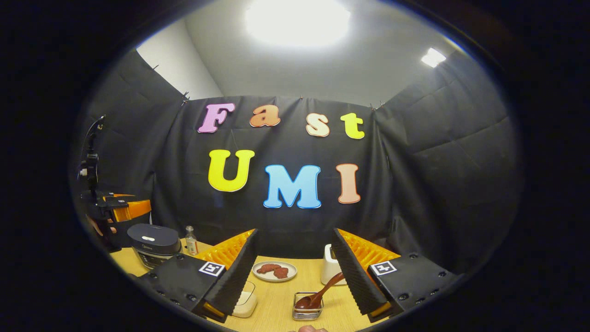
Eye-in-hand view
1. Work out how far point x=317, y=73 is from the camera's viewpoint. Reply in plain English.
Roughly 172.2 cm from the viewpoint.
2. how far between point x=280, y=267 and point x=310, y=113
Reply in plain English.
Just about 119.5 cm.
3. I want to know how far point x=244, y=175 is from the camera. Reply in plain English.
Depth: 87.7 cm.
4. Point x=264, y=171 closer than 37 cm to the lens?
no
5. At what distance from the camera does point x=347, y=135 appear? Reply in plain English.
It's roughly 106.2 cm from the lens.
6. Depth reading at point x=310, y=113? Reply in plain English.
Somewhere near 110.3 cm.
